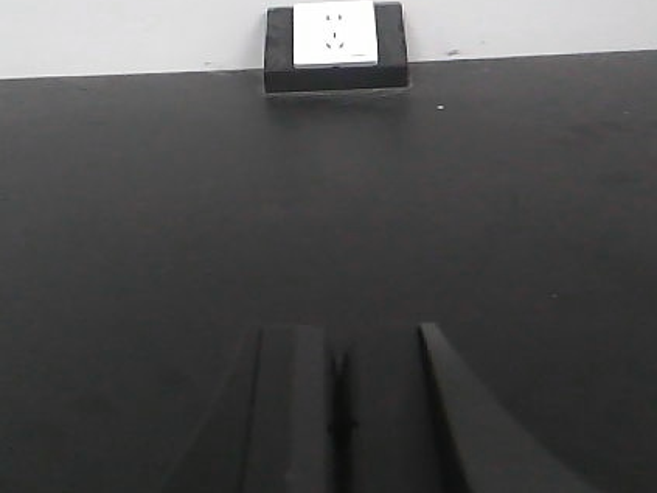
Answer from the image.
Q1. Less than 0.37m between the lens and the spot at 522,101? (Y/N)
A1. N.

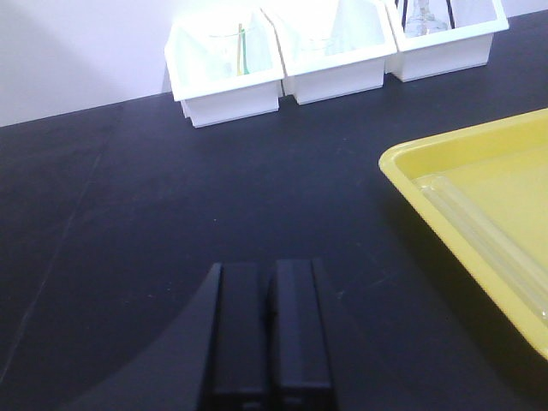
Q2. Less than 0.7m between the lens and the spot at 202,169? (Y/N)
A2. Y.

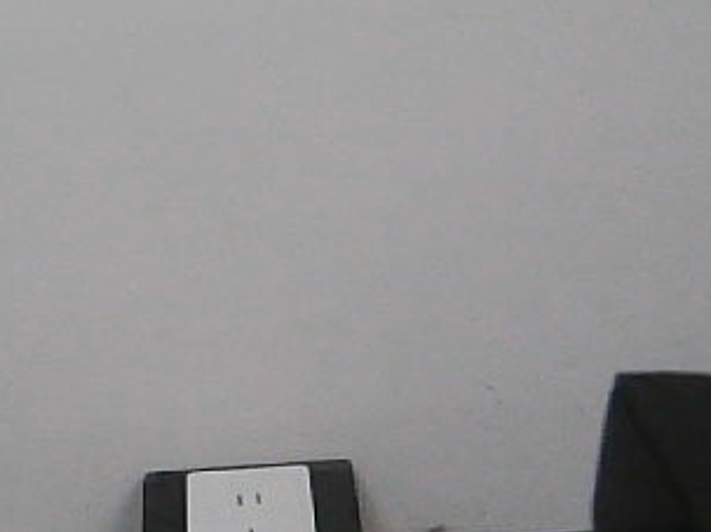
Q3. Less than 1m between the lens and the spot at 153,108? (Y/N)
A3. Y.

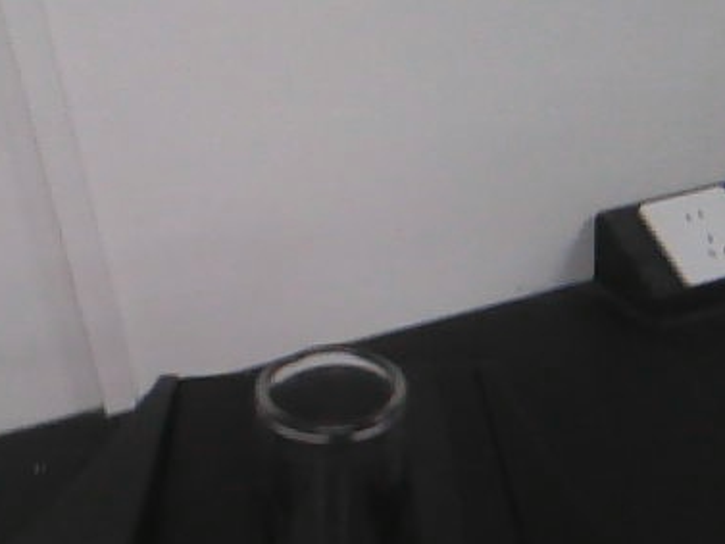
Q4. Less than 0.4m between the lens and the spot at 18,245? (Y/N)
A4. N.

